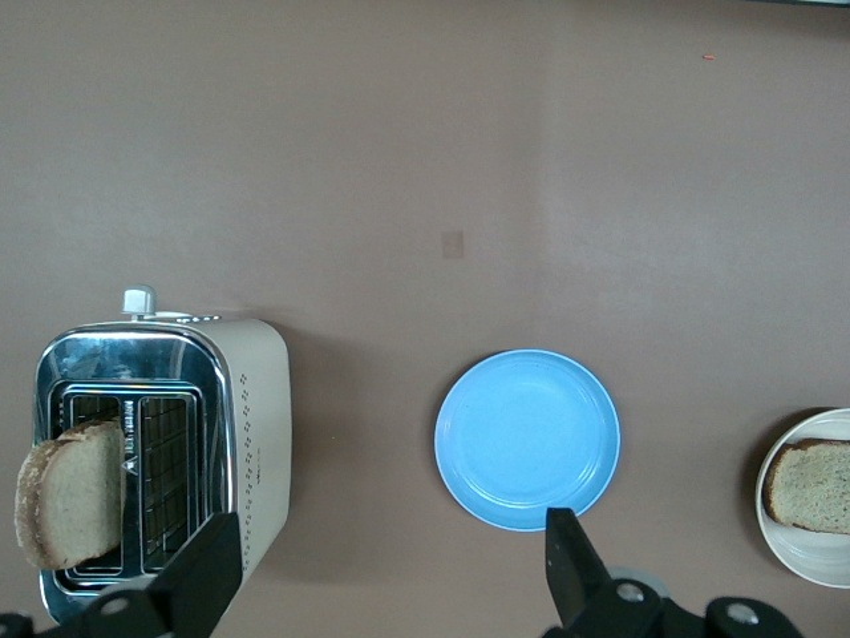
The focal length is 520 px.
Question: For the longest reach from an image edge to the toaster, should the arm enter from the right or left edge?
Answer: right

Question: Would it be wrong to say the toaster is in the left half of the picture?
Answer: no

